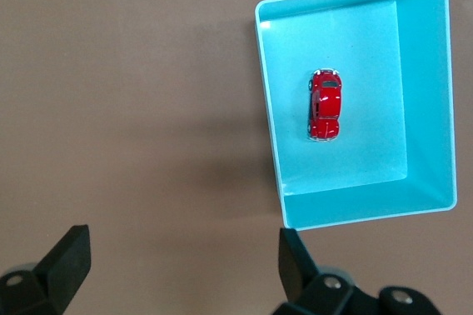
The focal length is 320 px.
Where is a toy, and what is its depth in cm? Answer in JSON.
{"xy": [326, 107], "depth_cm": 49.0}
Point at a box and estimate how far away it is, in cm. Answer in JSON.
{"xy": [423, 102], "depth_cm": 47.1}
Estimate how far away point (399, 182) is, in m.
0.532
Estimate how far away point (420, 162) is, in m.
0.502
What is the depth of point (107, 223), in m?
0.577
